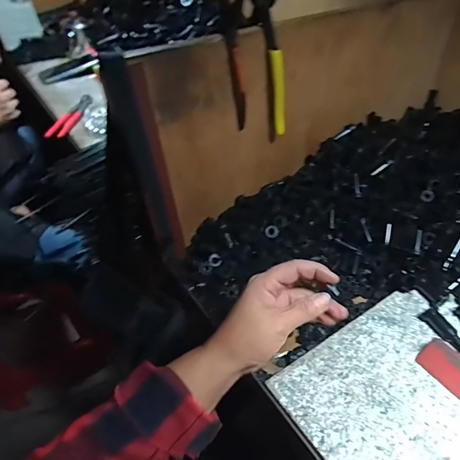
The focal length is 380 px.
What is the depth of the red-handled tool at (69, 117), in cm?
86.6
